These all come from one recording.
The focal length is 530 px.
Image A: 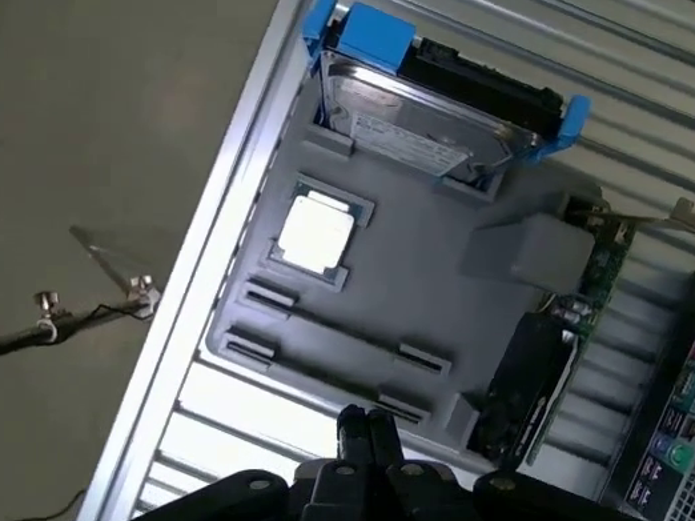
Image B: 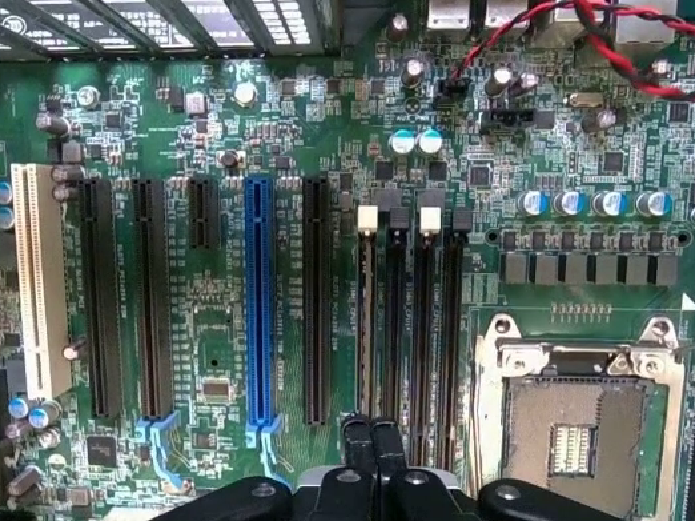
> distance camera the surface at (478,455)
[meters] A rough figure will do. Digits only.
0.20
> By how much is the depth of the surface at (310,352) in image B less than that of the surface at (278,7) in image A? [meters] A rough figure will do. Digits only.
0.17
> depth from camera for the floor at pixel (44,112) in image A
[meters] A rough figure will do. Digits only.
1.24
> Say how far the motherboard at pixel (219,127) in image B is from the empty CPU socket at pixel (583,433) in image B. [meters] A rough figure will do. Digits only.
0.18
